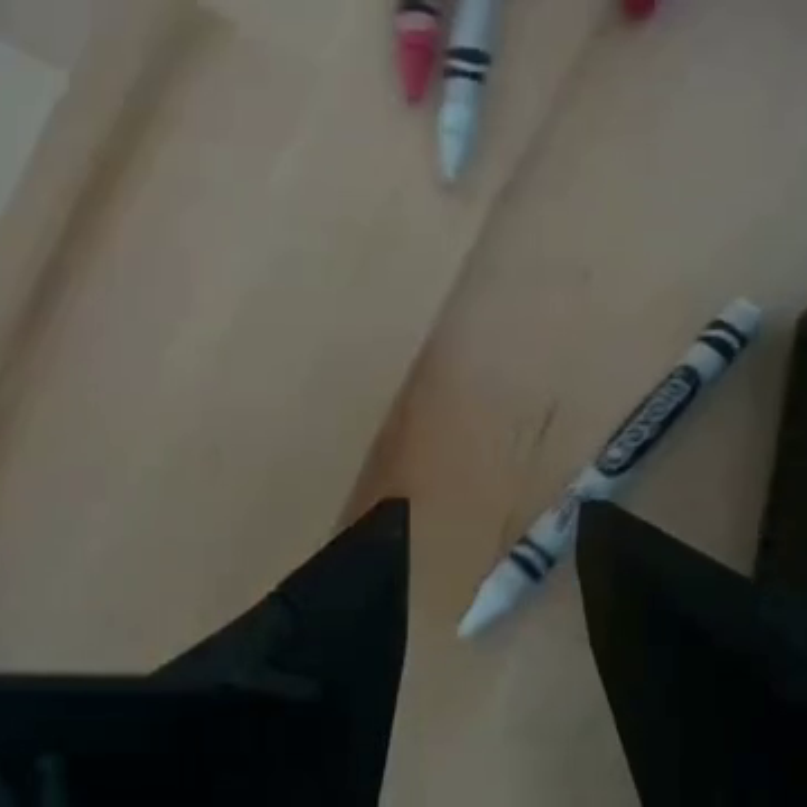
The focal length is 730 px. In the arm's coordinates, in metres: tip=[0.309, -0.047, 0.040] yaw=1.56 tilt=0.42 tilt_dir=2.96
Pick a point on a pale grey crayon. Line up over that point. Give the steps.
Pale grey crayon: pixel (608, 469)
Where the gripper would land: (465, 513)
Error right in the picture ≈ 0.029 m
Error up in the picture ≈ 0.009 m
Picture right, in the arm's axes = (cos(yaw), sin(yaw)) = (cos(1.56), sin(1.56)) = (0.011, 1.000)
Picture up, in the arm's axes = (-sin(yaw), cos(yaw)) = (-1.000, 0.011)
Move = error right * picture right + error up * picture up = 0.029 * (0.011, 1.000) + 0.009 * (-1.000, 0.011) = (-0.009, 0.029) m
New position = tip + move = (0.309, -0.047) + (-0.009, 0.029) = (0.300, -0.018) m
Length of the move = sqrt((-0.009)^2 + 0.029^2) = 0.030 m
Lined up before the move (within 0.02 m)? 0.030 >= 0.02, so no
